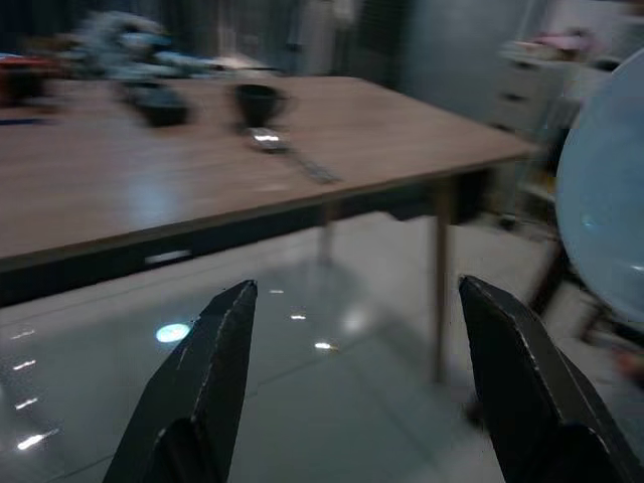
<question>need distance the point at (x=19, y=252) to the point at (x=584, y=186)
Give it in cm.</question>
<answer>47.4</answer>
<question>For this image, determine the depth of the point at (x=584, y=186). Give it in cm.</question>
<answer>21.5</answer>
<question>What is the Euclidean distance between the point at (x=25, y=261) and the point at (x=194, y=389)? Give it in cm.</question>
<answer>42.0</answer>
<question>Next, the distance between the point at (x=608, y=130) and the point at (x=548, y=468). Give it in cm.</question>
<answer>20.0</answer>
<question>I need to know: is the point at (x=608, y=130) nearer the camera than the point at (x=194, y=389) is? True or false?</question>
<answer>False</answer>
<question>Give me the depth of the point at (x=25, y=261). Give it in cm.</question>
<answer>39.2</answer>
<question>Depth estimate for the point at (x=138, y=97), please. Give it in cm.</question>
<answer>82.0</answer>
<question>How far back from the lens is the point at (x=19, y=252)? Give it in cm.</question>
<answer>39.8</answer>
